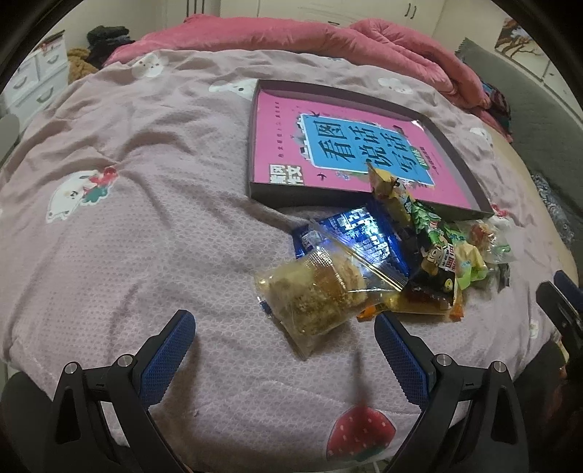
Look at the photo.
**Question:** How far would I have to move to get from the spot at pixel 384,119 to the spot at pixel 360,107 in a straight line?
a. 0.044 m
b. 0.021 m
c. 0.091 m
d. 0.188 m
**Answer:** a.

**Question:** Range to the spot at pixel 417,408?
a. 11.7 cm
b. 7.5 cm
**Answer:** a.

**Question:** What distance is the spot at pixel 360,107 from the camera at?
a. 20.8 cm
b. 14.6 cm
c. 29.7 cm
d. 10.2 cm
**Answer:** c.

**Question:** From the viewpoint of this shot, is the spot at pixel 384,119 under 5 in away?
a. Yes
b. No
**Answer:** b.

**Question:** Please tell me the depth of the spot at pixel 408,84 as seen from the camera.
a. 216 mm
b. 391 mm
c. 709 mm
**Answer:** b.

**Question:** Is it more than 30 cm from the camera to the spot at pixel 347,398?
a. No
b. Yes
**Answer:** a.

